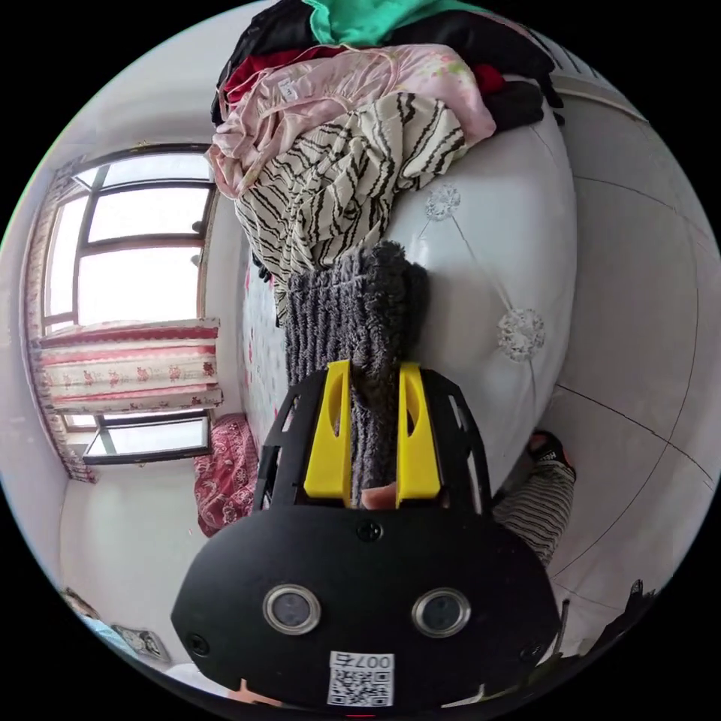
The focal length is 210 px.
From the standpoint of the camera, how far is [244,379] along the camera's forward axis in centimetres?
178.1

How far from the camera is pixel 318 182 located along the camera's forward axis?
0.192m

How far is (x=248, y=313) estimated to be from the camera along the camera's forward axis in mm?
1348

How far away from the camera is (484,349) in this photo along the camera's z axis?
0.461ft

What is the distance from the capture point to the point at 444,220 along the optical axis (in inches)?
5.67

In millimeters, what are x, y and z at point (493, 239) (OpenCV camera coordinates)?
(95, -94, 119)

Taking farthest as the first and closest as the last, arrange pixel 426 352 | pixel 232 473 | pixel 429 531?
pixel 232 473, pixel 426 352, pixel 429 531

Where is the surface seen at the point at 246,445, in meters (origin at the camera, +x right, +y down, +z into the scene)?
(-1.078, 0.710, 1.707)

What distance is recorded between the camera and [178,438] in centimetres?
165.3

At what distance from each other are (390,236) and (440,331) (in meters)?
0.120

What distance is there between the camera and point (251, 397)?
149.0 cm

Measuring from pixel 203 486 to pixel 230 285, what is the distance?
1847mm

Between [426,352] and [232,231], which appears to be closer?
[426,352]

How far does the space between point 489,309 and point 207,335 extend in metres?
2.134

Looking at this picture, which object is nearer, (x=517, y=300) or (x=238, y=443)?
(x=517, y=300)

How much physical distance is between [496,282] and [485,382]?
74 mm

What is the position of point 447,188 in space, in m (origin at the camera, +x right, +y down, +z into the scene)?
(0.073, -0.155, 0.133)

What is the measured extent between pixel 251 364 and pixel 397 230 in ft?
4.621

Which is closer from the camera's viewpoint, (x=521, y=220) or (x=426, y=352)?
(x=521, y=220)

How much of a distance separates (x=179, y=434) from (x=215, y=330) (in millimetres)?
1250

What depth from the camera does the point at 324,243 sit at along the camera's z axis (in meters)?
0.255

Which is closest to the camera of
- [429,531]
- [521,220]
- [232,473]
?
[429,531]

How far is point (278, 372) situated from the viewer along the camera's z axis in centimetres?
65.7
